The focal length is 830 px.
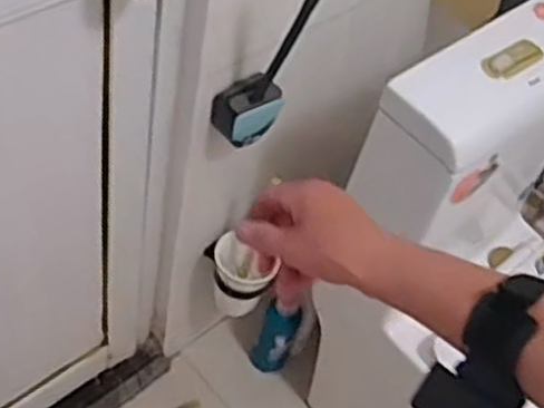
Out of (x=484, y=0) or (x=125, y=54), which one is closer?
(x=125, y=54)

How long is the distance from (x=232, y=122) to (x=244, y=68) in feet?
0.236

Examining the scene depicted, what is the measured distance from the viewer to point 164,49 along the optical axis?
3.252 feet

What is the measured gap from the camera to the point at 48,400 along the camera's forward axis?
1400 mm

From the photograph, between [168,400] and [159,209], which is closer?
[159,209]

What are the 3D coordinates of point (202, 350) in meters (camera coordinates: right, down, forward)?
(-0.127, 0.269, 1.568)

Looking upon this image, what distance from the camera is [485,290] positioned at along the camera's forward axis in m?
0.469

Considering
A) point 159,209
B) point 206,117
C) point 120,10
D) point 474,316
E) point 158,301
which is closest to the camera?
point 474,316

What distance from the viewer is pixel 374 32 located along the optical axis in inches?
49.93

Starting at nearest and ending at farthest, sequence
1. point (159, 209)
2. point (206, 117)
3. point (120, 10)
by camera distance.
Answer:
1. point (120, 10)
2. point (206, 117)
3. point (159, 209)

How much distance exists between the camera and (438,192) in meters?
0.988

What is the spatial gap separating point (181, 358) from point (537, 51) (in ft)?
2.818

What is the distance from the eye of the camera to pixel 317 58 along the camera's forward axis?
121.8 centimetres

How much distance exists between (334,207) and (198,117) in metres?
0.583

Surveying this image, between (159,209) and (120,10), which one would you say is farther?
(159,209)

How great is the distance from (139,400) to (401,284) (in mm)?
1083

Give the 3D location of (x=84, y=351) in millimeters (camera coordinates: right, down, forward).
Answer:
(-303, 238, 1393)

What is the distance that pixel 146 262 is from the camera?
51.85 inches

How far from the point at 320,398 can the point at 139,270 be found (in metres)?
0.431

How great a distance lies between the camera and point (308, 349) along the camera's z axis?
1.503 metres

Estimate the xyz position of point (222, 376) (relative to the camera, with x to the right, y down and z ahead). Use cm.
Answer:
(-8.9, 31.2, 154.5)

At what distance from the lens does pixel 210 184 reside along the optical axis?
123.3cm
